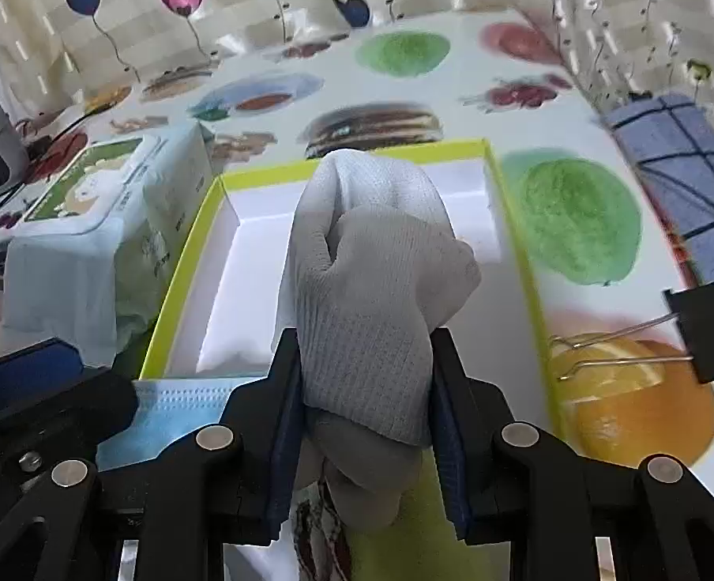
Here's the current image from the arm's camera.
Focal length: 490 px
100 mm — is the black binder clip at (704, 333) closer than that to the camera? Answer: no
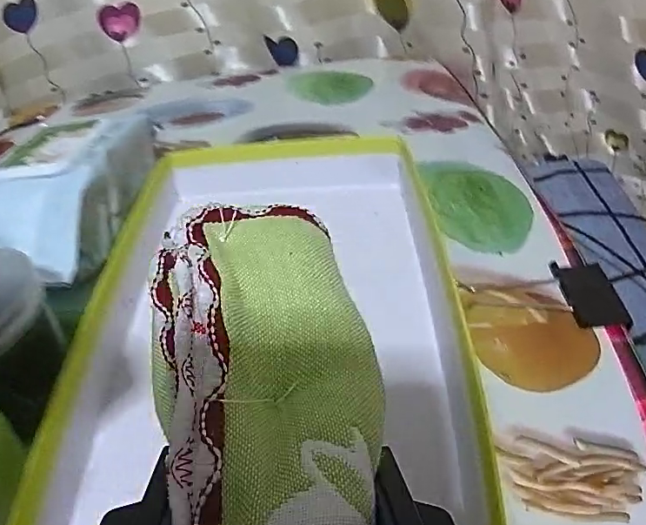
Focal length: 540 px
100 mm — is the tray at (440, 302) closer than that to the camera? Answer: no
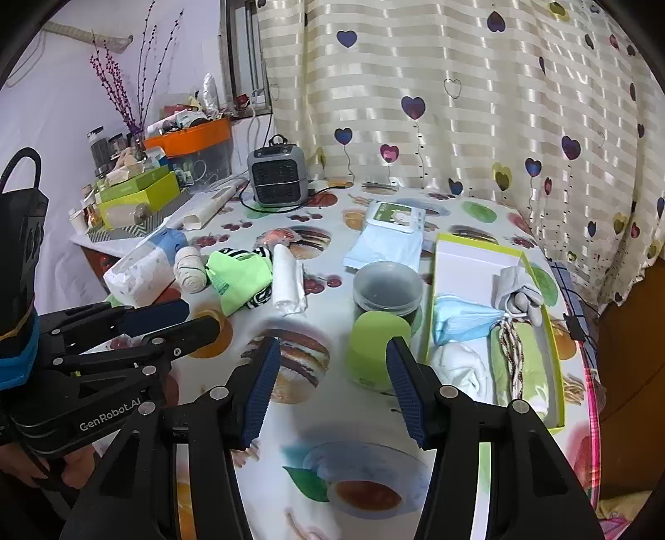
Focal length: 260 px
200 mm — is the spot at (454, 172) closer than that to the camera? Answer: no
